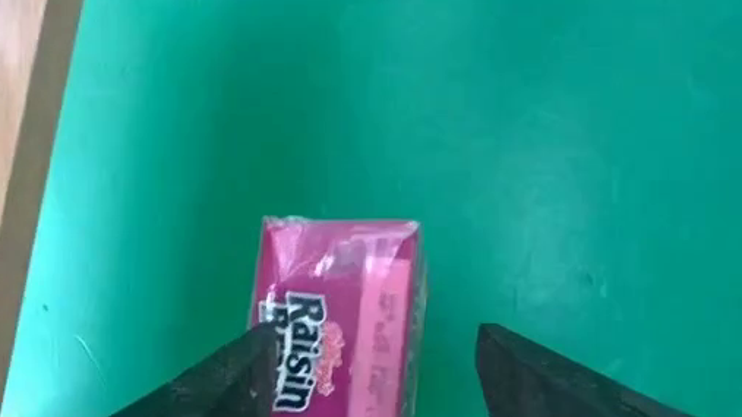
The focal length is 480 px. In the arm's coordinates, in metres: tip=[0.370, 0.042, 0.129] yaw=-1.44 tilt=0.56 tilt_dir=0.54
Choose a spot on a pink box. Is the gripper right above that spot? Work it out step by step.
Pink box: pixel (341, 356)
Spot straight below the gripper: (384, 342)
Error right in the image ≈ -0.011 m
Error up in the image ≈ -0.004 m
Image right, in the arm's axes = (cos(yaw), sin(yaw)) = (cos(-1.44), sin(-1.44)) = (0.130, -0.991)
Image up, in the arm's axes = (-sin(yaw), cos(yaw)) = (0.991, 0.130)
Move = error right × image right + error up × image up = -0.011 × (0.130, -0.991) + (-0.004) × (0.991, 0.130) = (-0.005, 0.010) m
New position = tip + move = (0.370, 0.042) + (-0.005, 0.010) = (0.365, 0.052) m
Distance to move = √((-0.005)² + 0.010²) = 0.011 m
Lined up (within 0.02 m)? 0.011 < 0.02, so yes
